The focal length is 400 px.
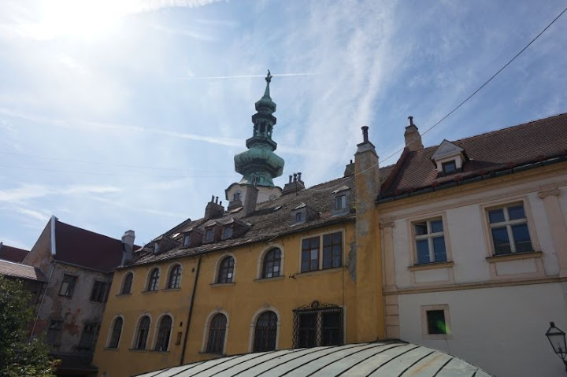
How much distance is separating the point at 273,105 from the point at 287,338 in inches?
1349

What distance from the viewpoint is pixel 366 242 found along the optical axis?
14.0 meters

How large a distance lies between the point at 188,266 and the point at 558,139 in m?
17.2

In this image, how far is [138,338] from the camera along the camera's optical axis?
21844mm

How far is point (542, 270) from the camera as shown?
10.7 metres

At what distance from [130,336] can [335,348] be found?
15.8 meters

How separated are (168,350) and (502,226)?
15.9 m

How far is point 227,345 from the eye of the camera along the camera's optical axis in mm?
17047

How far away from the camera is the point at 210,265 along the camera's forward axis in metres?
20.0

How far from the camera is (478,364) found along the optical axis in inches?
421

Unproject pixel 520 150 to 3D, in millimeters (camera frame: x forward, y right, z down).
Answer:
(13203, 7895, -1257)

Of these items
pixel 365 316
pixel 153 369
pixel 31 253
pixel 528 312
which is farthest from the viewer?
pixel 31 253

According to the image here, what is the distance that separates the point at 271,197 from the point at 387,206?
26756 millimetres

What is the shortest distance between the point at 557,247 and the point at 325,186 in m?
13.1

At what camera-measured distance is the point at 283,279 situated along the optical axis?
16.3 m

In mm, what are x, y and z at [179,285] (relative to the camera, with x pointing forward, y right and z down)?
(21219, -5576, 5176)

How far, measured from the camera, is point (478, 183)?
41.1 feet

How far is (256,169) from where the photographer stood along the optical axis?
44.6 metres

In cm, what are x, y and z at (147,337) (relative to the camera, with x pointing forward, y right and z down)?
(2117, -724, 794)

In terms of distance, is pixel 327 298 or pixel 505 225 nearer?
pixel 505 225

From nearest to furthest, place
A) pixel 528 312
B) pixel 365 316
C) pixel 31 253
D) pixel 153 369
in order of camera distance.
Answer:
pixel 528 312 < pixel 365 316 < pixel 153 369 < pixel 31 253

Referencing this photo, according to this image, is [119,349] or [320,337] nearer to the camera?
[320,337]
